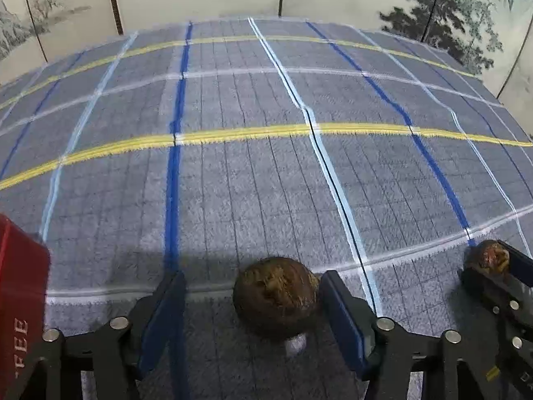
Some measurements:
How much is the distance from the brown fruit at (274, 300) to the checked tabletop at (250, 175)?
That's roughly 86 mm.

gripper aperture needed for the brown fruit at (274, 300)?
I'd say 37 mm.

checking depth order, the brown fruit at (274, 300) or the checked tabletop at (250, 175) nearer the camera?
The brown fruit is nearer.

